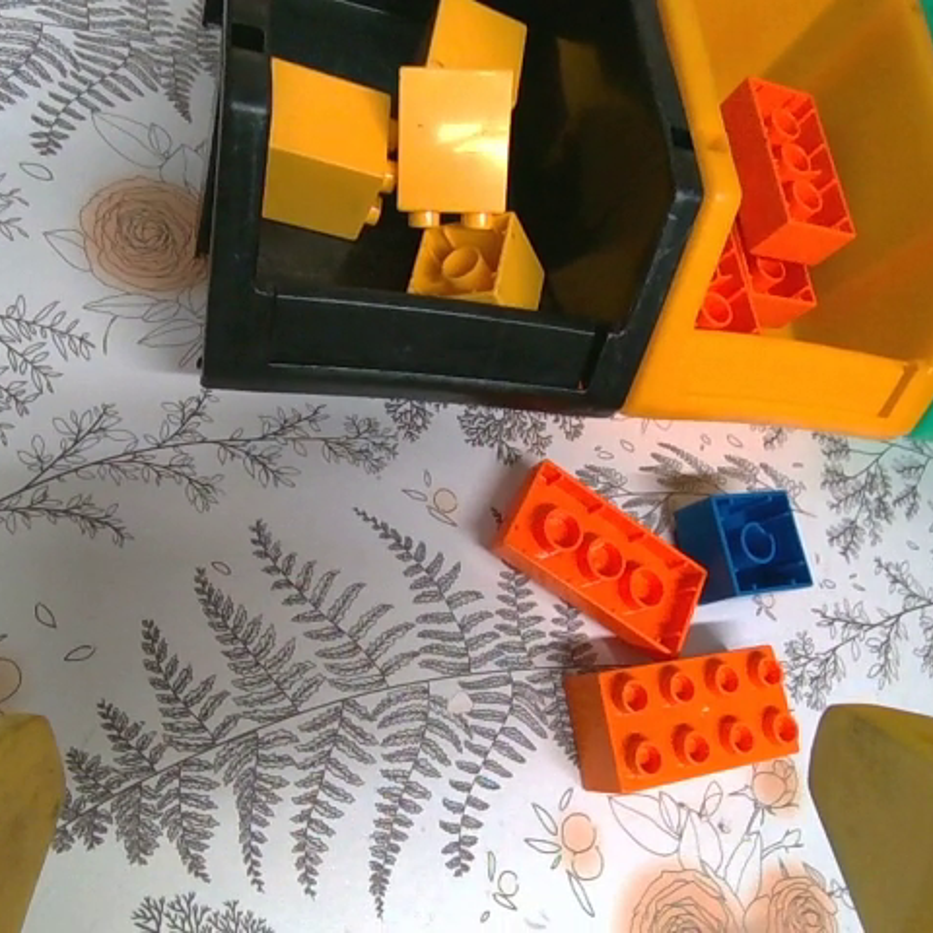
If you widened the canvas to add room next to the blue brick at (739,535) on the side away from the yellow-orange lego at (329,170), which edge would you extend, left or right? Right.
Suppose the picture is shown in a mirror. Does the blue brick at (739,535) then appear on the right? No.
